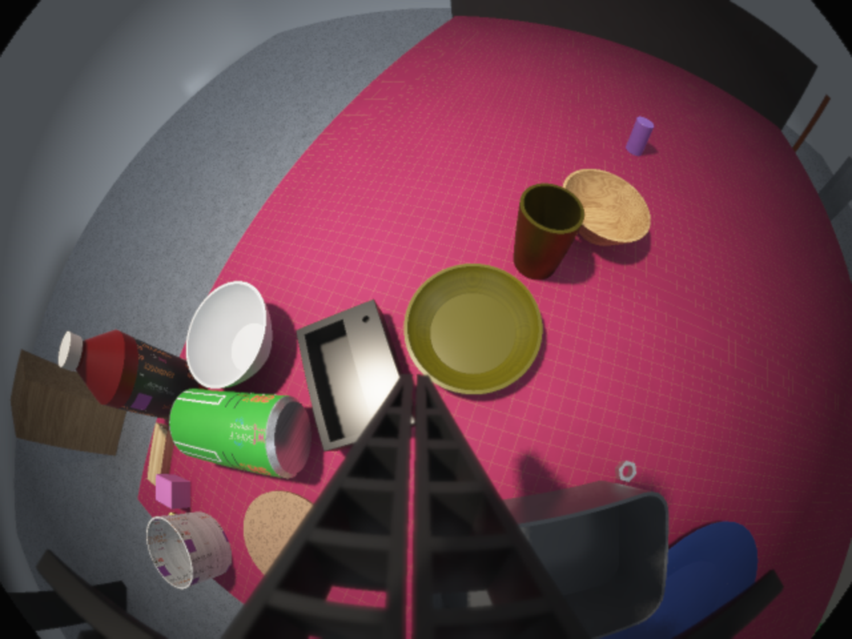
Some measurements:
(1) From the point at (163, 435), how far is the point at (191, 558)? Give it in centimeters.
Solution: 15cm.
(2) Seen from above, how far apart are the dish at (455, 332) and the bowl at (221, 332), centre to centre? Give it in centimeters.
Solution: 22cm.
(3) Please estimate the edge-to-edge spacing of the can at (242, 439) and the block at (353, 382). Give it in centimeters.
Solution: 1cm.
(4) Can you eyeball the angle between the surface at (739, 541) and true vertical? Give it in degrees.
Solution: 65°.
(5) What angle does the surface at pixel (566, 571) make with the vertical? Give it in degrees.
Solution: 90°.
